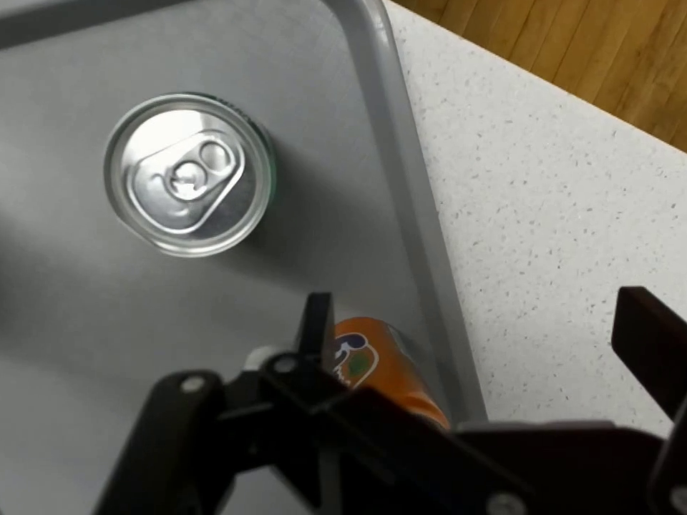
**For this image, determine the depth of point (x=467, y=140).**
29.2 cm.

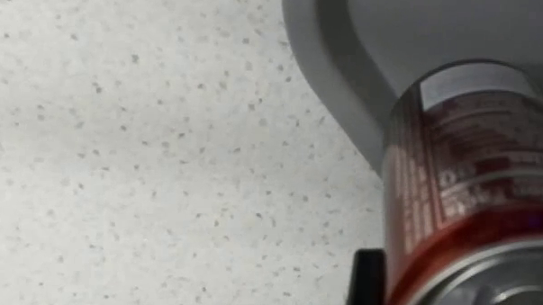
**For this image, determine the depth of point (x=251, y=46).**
24.8 cm.

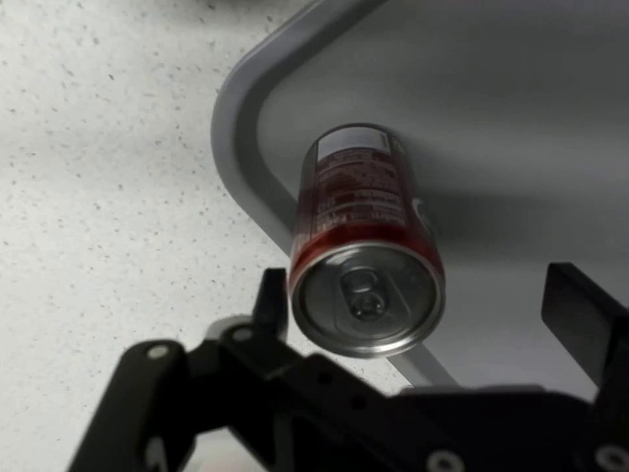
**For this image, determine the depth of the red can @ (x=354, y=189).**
17.8 cm.

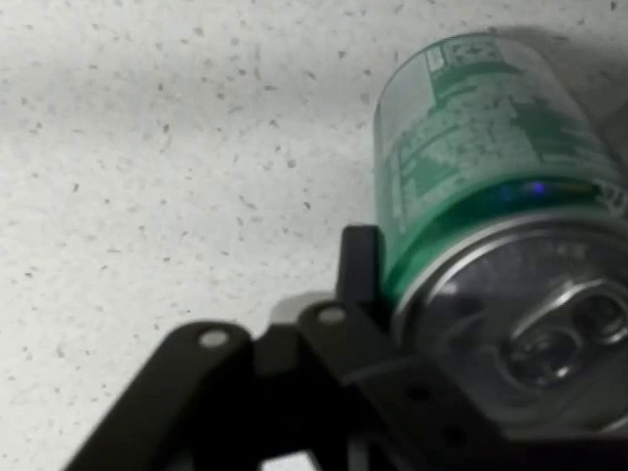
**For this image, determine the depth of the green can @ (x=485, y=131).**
14.8 cm.

